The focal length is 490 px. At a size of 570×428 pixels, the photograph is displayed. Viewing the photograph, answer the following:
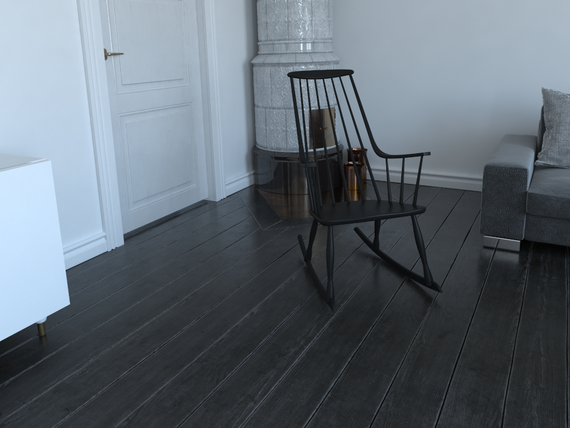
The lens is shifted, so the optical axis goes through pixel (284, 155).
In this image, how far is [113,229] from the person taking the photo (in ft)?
9.48

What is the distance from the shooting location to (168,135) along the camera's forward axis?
3.35 metres

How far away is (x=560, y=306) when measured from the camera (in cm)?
212

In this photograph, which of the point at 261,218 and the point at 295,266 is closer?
the point at 295,266

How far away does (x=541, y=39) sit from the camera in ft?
11.2

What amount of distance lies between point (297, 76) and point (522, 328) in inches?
63.4

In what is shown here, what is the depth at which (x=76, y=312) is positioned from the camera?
2.20 metres

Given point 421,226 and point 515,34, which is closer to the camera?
point 421,226

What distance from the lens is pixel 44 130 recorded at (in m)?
2.48

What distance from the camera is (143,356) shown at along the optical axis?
1861 millimetres

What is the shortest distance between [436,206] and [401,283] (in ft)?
4.12

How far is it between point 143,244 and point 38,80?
1.11m

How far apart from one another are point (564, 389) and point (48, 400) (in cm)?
171

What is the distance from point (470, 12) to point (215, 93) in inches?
77.6

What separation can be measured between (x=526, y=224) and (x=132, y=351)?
2.06m

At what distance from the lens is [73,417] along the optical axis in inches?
61.5

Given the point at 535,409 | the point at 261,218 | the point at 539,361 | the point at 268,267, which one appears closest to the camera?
the point at 535,409

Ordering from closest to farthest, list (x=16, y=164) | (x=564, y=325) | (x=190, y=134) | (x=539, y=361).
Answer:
(x=539, y=361)
(x=564, y=325)
(x=190, y=134)
(x=16, y=164)

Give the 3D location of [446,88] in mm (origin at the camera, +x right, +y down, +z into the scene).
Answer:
(1247, -515, 3794)

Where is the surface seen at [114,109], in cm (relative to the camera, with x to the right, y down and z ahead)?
(-101, -27, 292)

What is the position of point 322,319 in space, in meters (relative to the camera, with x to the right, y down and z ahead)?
(0.16, 0.69, 2.08)

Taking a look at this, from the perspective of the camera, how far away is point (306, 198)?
3.77 meters

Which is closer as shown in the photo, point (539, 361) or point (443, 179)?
point (539, 361)
